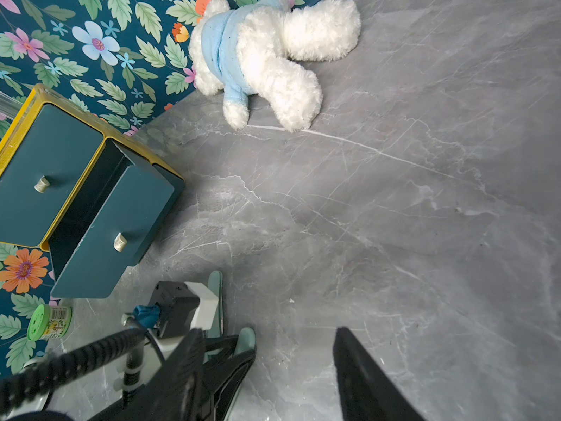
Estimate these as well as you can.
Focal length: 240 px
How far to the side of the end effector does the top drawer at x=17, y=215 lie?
Close to 0.323 m to the left.
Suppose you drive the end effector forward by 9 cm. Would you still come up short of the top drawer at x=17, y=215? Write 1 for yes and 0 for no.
1
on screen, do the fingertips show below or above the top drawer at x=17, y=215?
In the picture, the fingertips are below the top drawer at x=17, y=215.
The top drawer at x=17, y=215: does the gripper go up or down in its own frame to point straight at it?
It's down in the gripper's frame.
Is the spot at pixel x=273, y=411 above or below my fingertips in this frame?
The spot at pixel x=273, y=411 appears below the fingertips in the frame.
